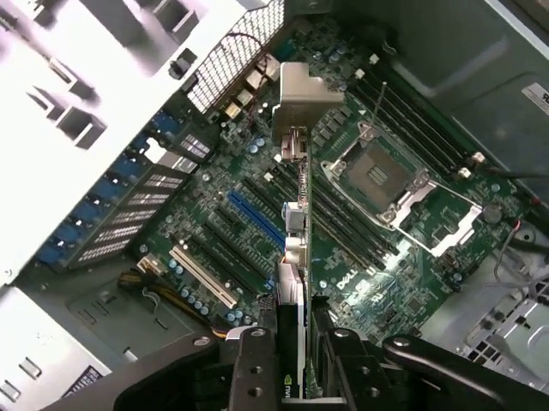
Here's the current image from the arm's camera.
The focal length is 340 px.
Camera-to-CPU socket at (377, 175) range?
13.8 inches
distance from the gpu at (297, 247) to the CPU socket at (377, 175)?
8.8 inches
Quick one: depth of the gpu at (297, 247)?
6.1 inches
Work out how much farther pixel (528, 29) lies from the camera than pixel (210, 392) does.
4.1 inches
What is the depth value of pixel (486, 14)?
8.4 inches
